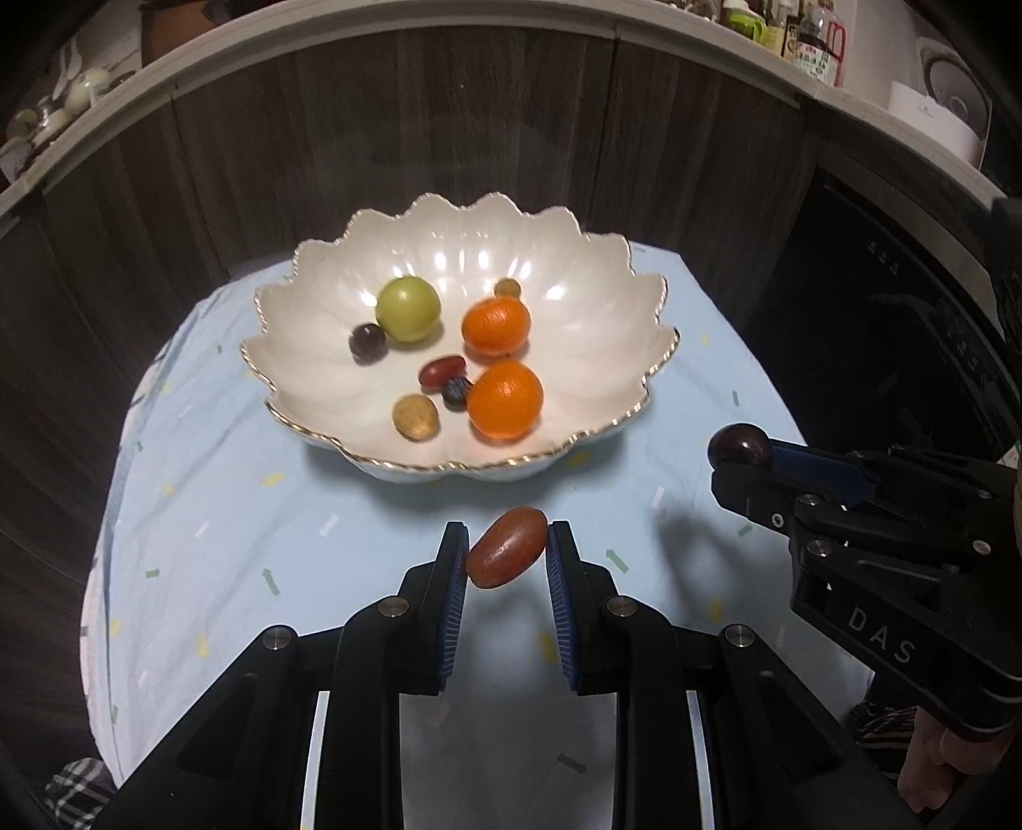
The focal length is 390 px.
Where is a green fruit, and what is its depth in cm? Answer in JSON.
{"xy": [407, 308], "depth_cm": 25.6}
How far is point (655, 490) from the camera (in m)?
0.228
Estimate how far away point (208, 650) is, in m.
0.150
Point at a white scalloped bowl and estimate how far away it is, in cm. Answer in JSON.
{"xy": [594, 307], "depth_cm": 29.6}
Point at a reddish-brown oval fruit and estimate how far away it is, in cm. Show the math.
Position in the image: (508, 556)
Opposite edges: (473, 583), (543, 514)
Apparent size = √((543 - 473)² + (583 - 514)²) = 98 px
Physical size ≈ 3.1 cm
Distance = focal length × physical size / apparent size = 390 × 3.1 / 98 = 12.3 cm
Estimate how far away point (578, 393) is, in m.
0.258
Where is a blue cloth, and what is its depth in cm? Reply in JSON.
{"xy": [211, 511], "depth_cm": 20.0}
